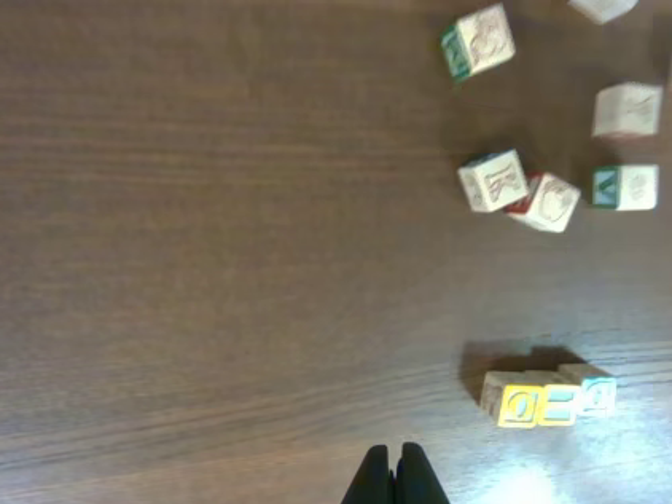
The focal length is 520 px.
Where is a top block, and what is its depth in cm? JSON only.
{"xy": [478, 42], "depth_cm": 30.7}
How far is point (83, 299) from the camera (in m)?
0.298
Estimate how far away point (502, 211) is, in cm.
36.3
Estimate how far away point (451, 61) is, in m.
0.326
